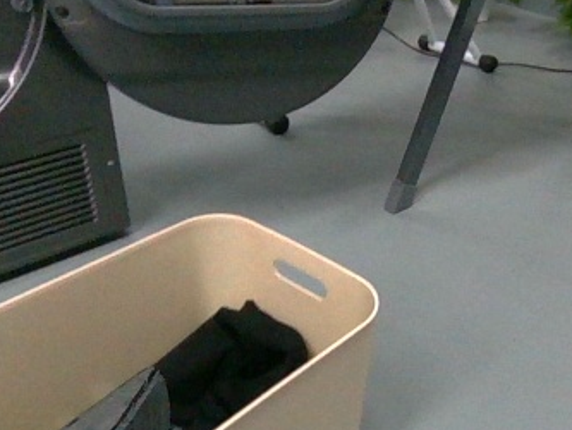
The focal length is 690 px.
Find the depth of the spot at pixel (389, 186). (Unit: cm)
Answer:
About 142.1 cm from the camera.
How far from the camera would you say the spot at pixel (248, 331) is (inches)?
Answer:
Somewhere near 30.0 in.
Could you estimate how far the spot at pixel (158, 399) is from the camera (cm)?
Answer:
It's about 9.9 cm away.
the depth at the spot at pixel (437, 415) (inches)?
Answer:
33.1 in, roughly.
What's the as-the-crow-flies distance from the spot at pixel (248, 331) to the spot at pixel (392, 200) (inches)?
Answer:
About 25.3 in, straight-line.
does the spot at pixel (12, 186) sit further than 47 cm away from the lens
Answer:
Yes.
